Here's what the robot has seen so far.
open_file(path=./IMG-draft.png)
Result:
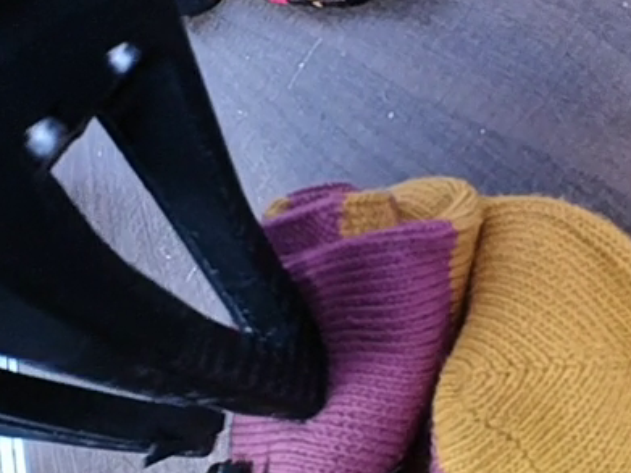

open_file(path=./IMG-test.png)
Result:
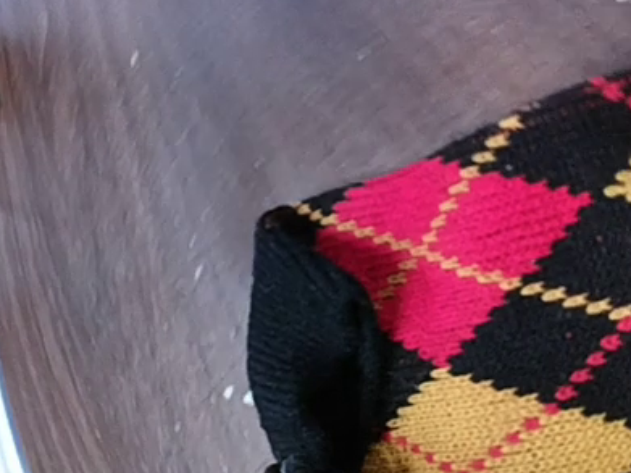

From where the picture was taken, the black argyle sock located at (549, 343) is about 7.7 cm away.
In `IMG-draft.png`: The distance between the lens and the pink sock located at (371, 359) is 8.5 cm.
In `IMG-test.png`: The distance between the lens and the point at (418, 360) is 9.0 cm.
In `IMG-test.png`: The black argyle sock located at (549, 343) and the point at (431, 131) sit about 4.2 cm from each other.
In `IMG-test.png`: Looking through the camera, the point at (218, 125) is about 12.7 cm away.
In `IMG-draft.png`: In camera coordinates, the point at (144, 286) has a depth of 6.1 cm.
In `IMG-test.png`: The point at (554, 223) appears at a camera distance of 7.8 cm.
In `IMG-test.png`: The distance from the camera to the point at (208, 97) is 13.0 cm.
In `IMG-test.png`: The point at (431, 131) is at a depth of 9.6 cm.
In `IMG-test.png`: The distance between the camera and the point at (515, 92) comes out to 8.7 cm.
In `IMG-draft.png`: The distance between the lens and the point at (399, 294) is 8.4 cm.
